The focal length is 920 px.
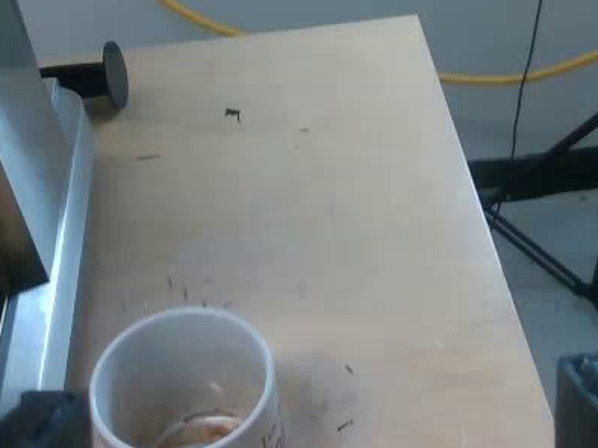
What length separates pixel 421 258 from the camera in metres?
0.580

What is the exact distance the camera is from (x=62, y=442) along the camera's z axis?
0.105 metres

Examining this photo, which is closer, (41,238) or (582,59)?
(41,238)

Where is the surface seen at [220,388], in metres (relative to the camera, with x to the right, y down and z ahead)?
(-0.040, 0.083, 0.466)

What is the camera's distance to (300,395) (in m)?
0.512

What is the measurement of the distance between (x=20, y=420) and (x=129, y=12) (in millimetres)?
1271

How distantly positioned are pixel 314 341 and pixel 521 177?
1020mm

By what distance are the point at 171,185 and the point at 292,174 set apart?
85mm

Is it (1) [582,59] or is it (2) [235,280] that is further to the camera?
(1) [582,59]

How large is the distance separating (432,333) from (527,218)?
113.6cm

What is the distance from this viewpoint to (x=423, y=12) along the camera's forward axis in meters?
1.348

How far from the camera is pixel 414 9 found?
1.345 m

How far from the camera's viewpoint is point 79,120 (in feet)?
2.034

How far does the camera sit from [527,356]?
521 mm

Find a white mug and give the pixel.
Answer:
[194,436]

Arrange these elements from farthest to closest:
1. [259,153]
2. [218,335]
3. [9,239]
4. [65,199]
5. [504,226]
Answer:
[504,226]
[259,153]
[65,199]
[9,239]
[218,335]

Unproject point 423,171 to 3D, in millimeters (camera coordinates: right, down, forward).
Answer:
(86, -36, 640)

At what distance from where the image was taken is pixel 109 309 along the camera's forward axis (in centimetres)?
56.8
